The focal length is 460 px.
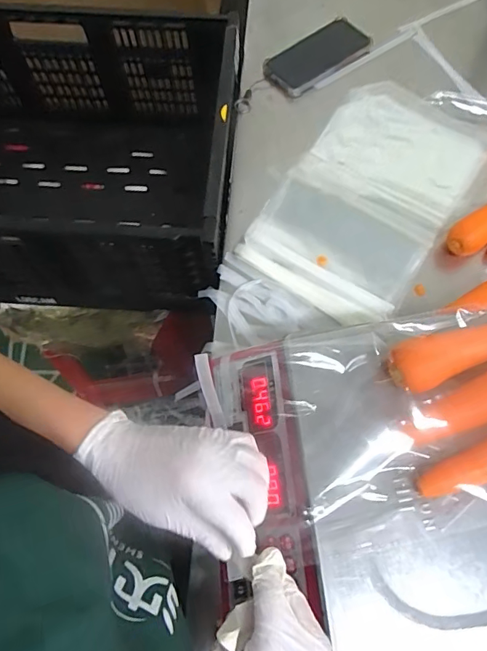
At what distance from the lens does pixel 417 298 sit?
0.554m

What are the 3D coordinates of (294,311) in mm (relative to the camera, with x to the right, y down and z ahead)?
(63, -16, 555)

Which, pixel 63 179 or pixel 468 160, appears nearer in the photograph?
pixel 468 160

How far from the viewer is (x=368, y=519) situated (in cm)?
37.3

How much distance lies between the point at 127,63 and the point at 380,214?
500 millimetres

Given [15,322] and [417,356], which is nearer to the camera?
[417,356]

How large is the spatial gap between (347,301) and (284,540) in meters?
0.282

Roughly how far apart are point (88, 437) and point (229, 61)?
0.572m

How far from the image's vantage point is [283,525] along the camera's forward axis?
0.404 meters

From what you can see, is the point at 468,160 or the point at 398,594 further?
the point at 468,160

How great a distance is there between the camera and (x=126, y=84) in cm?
80.8

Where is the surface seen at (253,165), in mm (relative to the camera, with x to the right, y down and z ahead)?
(16, -220, 637)

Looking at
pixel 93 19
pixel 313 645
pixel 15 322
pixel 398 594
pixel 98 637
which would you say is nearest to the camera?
pixel 98 637

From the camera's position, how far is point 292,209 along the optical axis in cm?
59.7

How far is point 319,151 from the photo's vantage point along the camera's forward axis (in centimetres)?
63.1

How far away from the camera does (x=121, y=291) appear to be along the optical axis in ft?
2.323

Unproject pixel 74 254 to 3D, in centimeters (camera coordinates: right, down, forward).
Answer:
(-21.9, -9.2, 61.0)

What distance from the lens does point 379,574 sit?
35.9cm

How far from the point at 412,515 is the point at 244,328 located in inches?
10.85

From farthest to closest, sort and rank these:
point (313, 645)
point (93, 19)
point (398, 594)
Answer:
1. point (93, 19)
2. point (398, 594)
3. point (313, 645)

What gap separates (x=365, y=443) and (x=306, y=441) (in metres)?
0.050

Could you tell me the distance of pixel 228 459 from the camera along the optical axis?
317mm

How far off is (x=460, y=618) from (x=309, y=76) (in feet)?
2.287
